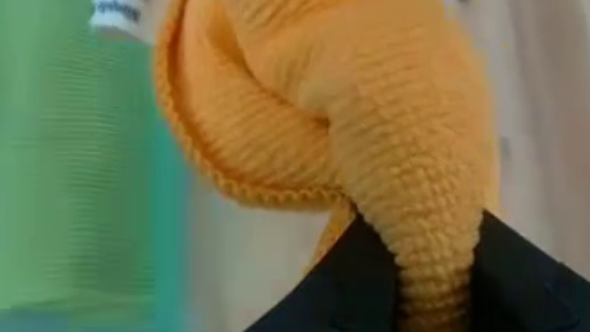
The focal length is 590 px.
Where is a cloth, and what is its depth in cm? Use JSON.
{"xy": [318, 74], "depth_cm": 9.0}
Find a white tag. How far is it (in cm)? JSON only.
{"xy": [134, 22], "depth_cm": 11.6}
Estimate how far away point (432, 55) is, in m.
0.088
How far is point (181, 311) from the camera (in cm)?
21.7
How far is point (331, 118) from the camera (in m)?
0.089
